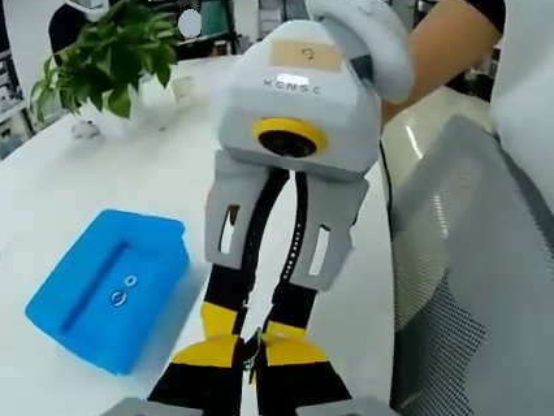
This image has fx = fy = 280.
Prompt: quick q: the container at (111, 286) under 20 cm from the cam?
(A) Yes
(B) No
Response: (B)

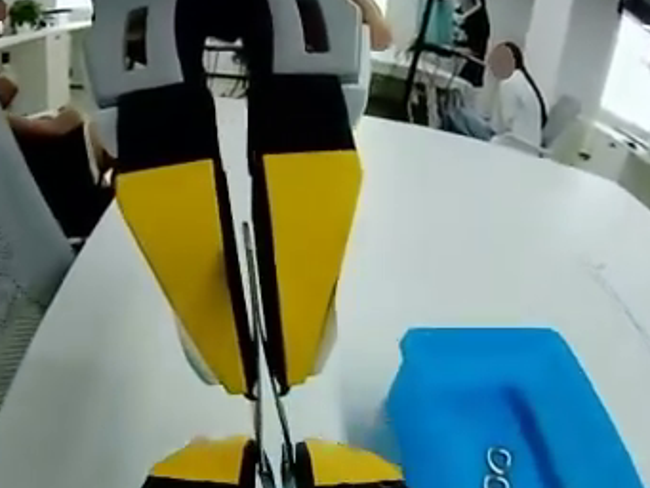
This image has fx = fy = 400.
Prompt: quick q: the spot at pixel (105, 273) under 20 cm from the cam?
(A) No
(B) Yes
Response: (A)

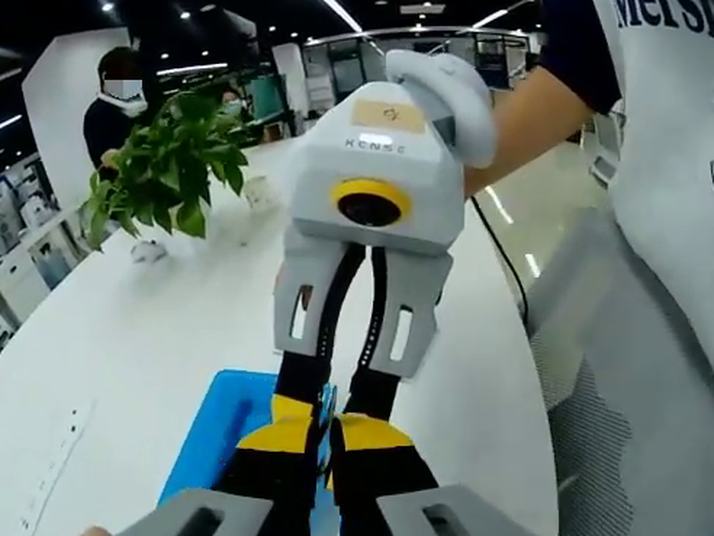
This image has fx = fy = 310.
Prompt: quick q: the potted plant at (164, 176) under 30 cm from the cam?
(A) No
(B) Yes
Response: (A)

